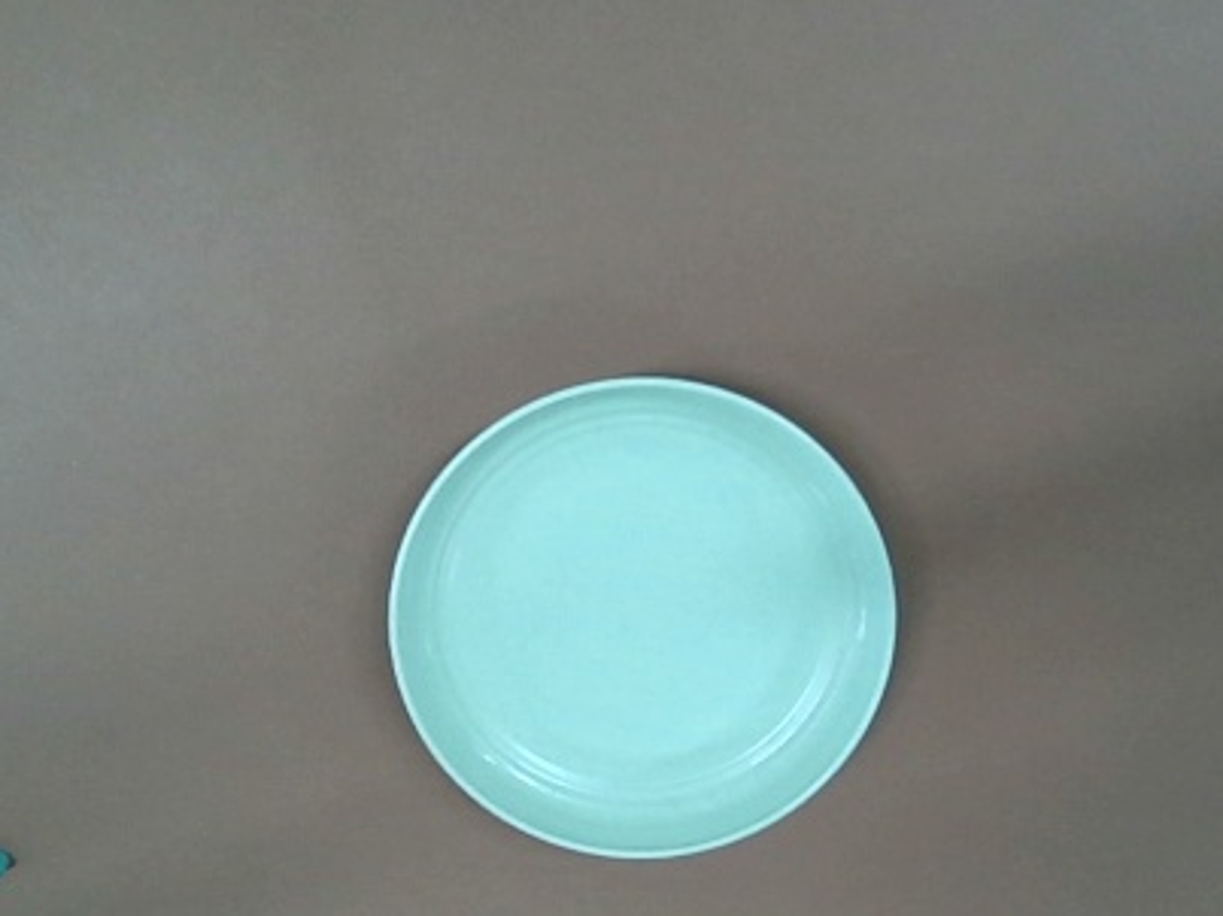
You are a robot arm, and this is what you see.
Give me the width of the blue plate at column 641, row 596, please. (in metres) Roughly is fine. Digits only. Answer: 0.20
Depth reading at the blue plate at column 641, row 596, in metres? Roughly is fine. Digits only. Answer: 0.48
